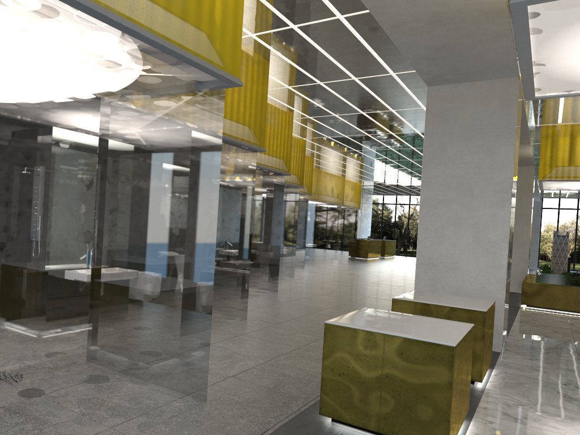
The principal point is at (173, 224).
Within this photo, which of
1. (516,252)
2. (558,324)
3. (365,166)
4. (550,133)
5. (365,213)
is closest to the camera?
(558,324)

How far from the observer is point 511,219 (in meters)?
9.56

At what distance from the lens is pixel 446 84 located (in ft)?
33.1

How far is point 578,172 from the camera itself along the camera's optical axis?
1484 cm

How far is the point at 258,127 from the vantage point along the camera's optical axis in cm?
1076

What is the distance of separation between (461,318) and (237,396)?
373 centimetres

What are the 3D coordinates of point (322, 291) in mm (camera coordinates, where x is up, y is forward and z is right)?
(-2320, 16710, 5158)

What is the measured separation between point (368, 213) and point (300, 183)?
3062cm

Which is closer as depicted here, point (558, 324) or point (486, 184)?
point (486, 184)

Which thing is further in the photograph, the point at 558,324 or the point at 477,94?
the point at 558,324

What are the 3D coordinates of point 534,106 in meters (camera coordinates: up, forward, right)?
(3.25, 13.29, 9.96)

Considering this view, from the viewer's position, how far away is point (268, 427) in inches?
207

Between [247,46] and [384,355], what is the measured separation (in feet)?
23.6

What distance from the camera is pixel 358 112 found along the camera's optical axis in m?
15.2

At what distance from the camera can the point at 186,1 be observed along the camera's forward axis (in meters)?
4.96

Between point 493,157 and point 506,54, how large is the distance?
2.17 meters

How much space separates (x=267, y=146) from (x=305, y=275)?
9.44 metres

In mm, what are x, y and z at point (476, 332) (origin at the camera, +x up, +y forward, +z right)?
(-1579, 7076, 4437)

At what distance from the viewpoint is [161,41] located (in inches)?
182

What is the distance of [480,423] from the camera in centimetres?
572

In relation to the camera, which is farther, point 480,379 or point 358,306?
point 358,306

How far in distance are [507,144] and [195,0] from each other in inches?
303

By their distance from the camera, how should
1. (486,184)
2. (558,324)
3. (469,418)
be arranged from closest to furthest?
(469,418) < (486,184) < (558,324)
